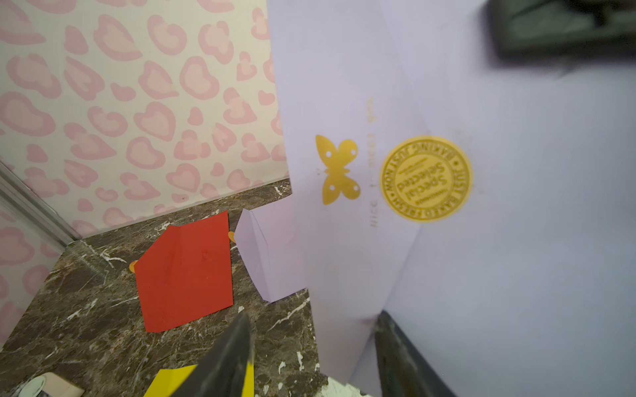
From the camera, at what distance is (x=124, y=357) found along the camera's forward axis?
1.035ft

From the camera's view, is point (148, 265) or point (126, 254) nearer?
point (148, 265)

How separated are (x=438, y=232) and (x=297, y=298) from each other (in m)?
0.319

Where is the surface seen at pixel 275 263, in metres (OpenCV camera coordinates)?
(-0.064, 0.110, 0.400)

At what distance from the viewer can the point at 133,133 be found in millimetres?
458

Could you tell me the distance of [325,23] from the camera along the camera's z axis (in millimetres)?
72

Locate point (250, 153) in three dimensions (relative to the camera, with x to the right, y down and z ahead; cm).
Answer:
(-14.9, -10.5, 55.5)

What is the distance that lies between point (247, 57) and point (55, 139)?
15.63 inches

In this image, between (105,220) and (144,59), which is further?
(105,220)

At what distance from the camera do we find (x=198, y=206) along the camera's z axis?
54.5cm

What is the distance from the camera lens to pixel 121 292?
39.2cm

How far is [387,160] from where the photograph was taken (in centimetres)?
6.9

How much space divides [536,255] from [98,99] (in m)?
0.603

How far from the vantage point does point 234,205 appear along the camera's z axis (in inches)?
20.92

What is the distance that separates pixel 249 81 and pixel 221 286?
1.252ft

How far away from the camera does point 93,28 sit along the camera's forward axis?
0.360 m

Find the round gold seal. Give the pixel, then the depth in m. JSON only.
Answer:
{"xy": [426, 179], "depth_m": 0.066}
